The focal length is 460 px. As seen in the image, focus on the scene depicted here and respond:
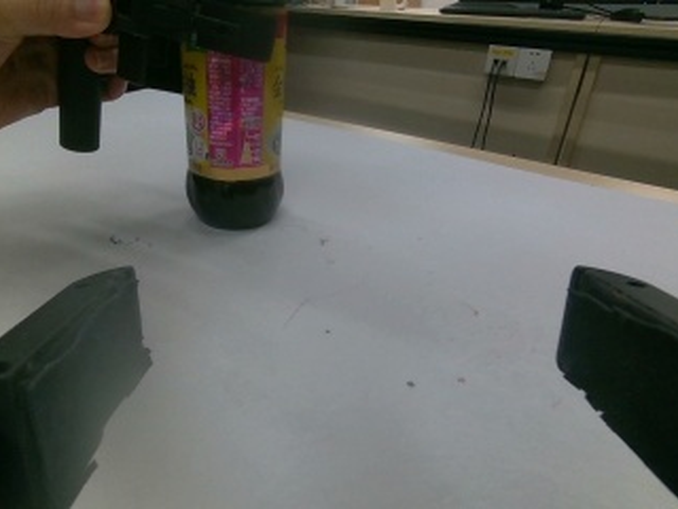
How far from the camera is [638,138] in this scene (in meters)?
1.354

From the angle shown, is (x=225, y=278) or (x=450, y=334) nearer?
(x=450, y=334)

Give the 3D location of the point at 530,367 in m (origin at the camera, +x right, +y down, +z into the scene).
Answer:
(0.083, 0.049, 0.205)

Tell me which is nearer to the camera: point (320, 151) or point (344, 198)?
point (344, 198)

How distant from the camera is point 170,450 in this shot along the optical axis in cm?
15.8

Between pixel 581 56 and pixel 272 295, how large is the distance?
1.400 m

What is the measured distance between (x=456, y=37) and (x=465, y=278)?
4.458 feet

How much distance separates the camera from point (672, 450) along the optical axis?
0.070 metres

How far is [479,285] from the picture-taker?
25.9cm

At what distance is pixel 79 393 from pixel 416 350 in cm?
16.3

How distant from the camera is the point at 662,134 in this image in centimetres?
132.4

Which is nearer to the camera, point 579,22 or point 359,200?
point 359,200

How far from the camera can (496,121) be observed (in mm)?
1476

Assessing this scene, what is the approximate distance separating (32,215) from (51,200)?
0.025 meters

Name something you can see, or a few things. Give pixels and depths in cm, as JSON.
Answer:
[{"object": "bottle", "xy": [234, 117], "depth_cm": 25.9}]

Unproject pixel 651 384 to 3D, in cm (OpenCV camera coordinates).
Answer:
(4.7, 2.0, 7.2)

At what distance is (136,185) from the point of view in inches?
14.08

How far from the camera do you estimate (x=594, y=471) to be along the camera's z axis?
0.163m
